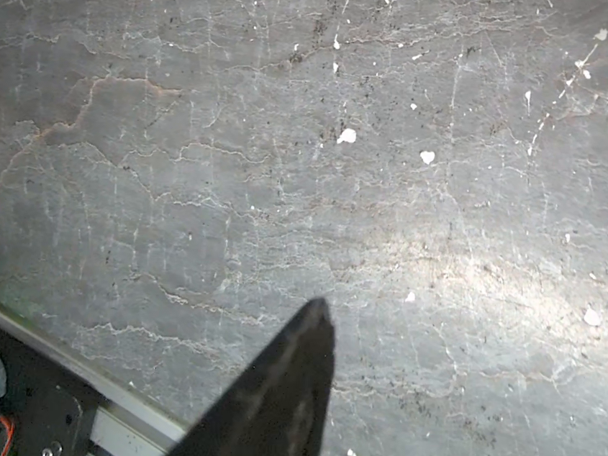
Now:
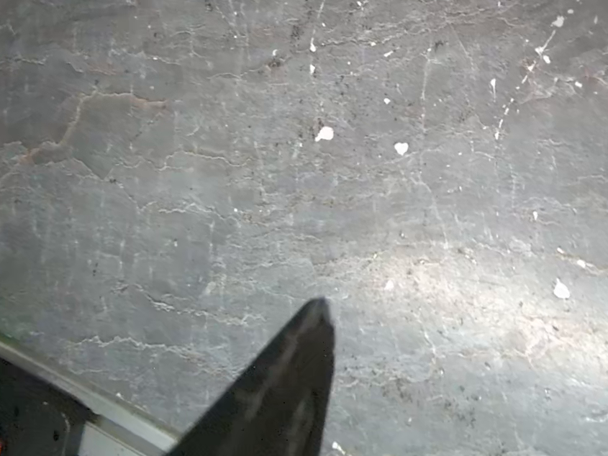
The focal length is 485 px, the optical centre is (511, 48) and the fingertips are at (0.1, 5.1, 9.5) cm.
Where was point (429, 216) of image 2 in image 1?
[454, 229]
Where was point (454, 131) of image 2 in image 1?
[484, 143]
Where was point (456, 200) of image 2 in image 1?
[484, 215]
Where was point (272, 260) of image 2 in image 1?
[289, 262]
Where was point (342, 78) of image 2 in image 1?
[367, 79]
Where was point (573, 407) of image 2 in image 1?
[599, 437]
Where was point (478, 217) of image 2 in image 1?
[507, 235]
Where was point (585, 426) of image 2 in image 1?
out of view
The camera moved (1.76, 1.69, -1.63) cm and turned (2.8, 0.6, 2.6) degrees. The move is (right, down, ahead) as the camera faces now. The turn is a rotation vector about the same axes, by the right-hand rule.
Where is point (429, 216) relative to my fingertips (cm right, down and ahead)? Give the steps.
Same point in image 1: (454, 229)
Lens distortion: small
Corrected for the turn = (454, 229) rotated by (-2.8, -0.6, -2.6) degrees = (457, 259)
Disparity in y = 259 - 216 = 43 px
Pixels from centre = 259 - 48 = 211 px
Depth = (focal length · move down - pixels from centre · move ahead) / disparity = (485 · 1.69 - 211 · (-1.63)) / 43 = (819.65 - (-343.93)) / 43 = 1163.58 / 43 = 27.1 cm
Right of the camera ≈ -4.6 cm
Down from the camera ≈ 8.7 cm
From the fingertips = (right, down, depth) - fingertips = (-4.6, 8.7, 27.1) - (0.1, 5.1, 9.5) = (-4.7, 3.6, 17.6) cm
Between the fingers? no
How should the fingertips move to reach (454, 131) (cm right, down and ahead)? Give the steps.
Same point in image 1: (484, 143)
Lens distortion: small
Corrected for the turn = (484, 143) rotated by (-2.8, -0.6, -2.6) degrees = (484, 169)
Disparity in y = 169 - 131 = 38 px
Pixels from centre = 169 - 48 = 121 px
Depth = (focal length · move down - pixels from centre · move ahead) / disparity = (485 · 1.69 - 121 · (-1.63)) / 38 = (819.65 - (-197.23)) / 38 = 1016.88 / 38 = 26.8 cm
Right of the camera ≈ -3.1 cm
Down from the camera ≈ 4.2 cm
From the fingertips = (right, down, depth) - fingertips = (-3.1, 4.2, 26.8) - (0.1, 5.1, 9.5) = (-3.2, -0.9, 17.3) cm
Between the fingers? no
